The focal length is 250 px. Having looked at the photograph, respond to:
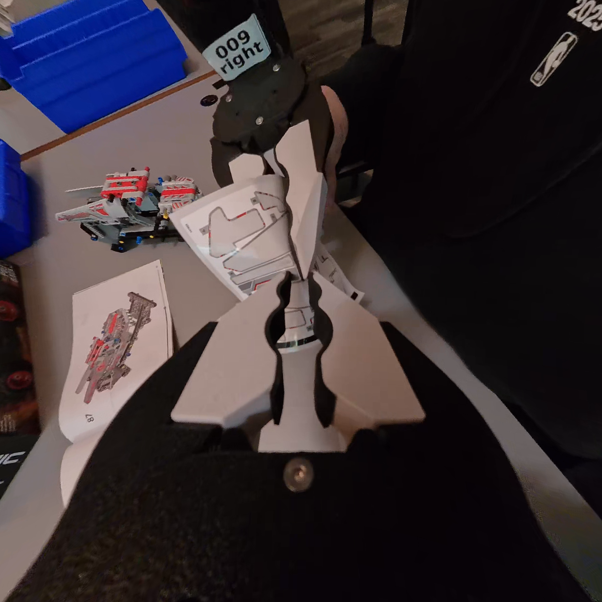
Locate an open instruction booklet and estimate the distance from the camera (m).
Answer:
[120,345], 0.301 m

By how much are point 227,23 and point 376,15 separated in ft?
9.145

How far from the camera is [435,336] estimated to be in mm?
264

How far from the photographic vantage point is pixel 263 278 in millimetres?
153

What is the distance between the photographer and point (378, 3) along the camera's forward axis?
202.2cm

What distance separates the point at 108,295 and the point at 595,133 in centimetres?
44.5

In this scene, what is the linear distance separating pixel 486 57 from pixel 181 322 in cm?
33.5

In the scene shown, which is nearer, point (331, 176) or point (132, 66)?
point (331, 176)

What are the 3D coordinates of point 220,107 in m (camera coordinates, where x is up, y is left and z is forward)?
(0.146, 0.060, 0.190)

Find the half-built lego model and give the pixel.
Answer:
(130, 208)

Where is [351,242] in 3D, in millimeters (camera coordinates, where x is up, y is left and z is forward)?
(74, -65, 322)

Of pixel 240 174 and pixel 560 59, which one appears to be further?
pixel 240 174

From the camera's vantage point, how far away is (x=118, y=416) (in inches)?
2.53

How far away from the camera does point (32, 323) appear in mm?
335

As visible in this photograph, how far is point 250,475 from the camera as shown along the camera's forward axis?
0.163ft

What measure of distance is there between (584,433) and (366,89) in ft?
1.066

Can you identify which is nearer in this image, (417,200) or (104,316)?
(417,200)

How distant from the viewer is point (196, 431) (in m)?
0.061

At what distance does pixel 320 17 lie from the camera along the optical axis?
2061 mm
